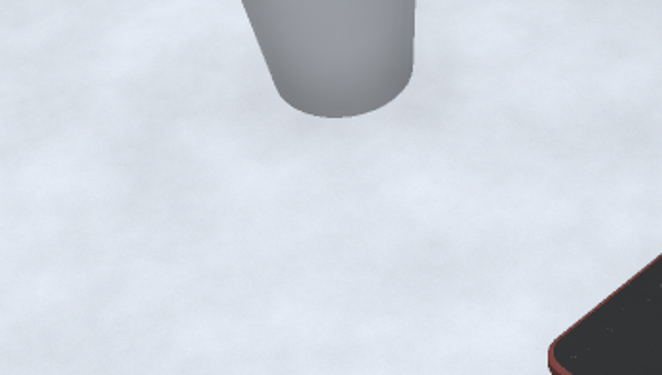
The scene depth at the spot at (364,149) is 563 mm.
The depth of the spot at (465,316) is 494 mm.
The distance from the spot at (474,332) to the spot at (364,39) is 132 mm.
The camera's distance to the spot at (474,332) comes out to 488 mm.
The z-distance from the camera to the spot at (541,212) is 525 mm.
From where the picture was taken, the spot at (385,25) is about 546 mm away.
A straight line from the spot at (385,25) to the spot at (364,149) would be 53 mm long.
